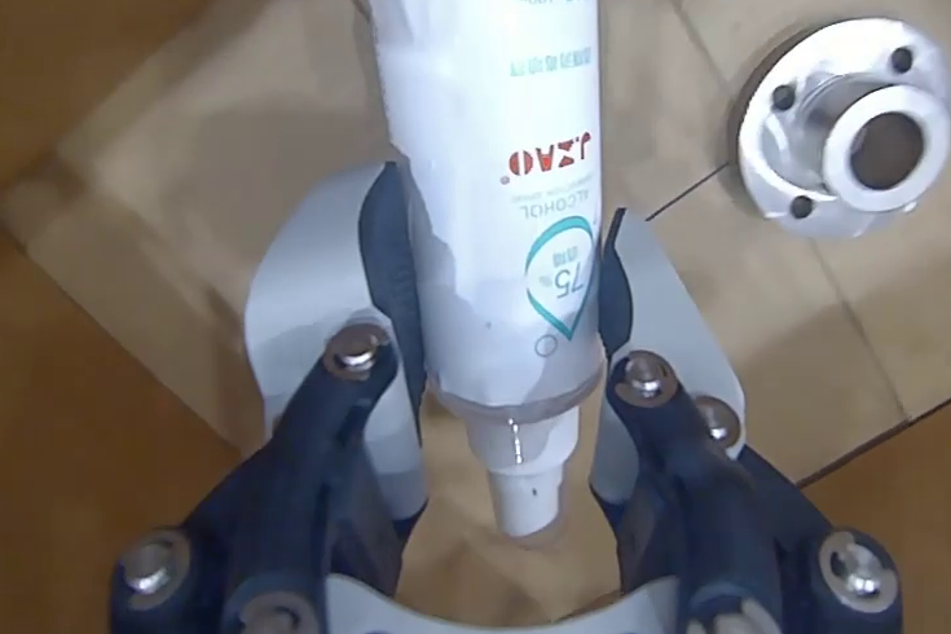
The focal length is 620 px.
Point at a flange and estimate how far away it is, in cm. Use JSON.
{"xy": [842, 127], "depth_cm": 14.0}
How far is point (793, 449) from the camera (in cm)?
19.5
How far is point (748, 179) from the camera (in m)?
0.158
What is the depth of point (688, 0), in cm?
15.0
